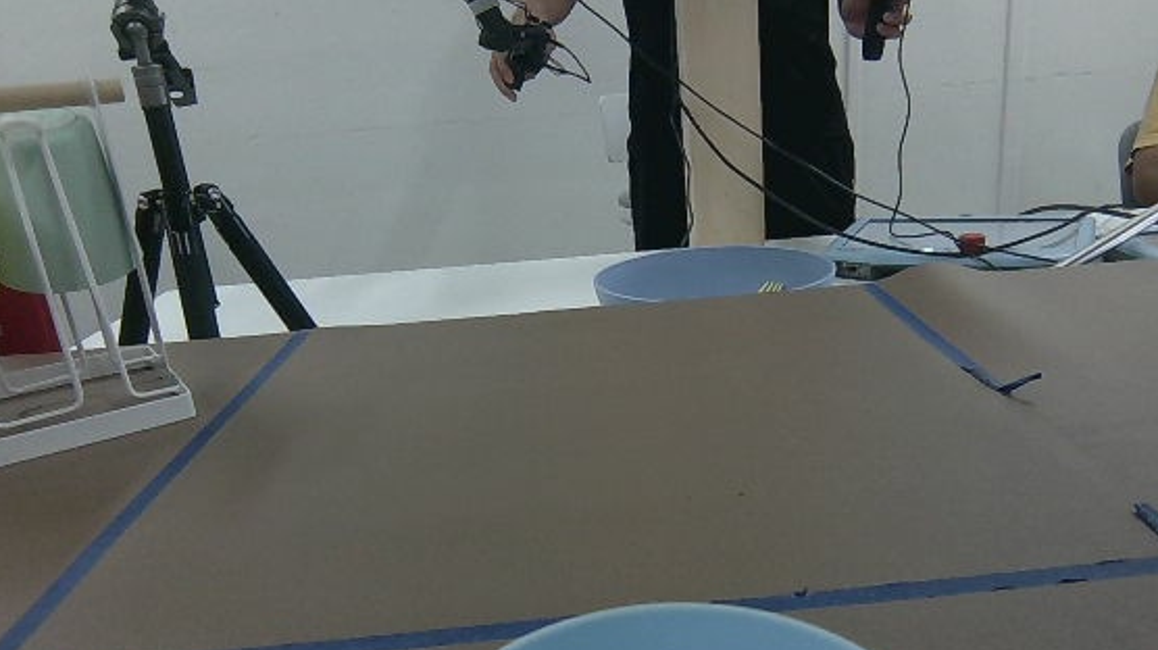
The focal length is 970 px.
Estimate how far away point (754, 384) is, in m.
0.519
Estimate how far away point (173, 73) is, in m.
0.812
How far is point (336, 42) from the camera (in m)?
2.283
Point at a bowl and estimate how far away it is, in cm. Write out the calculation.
Pixel: (702, 271)
Edge pixels: (594, 281), (832, 261)
Size in pixels = sqrt((832 - 594)^2 + (281 - 261)^2) = 239 px
True size ≈ 19.9 cm
Depth = focal length * true size / size in pixels = 970 * 19.9 / 239 = 80.8 cm
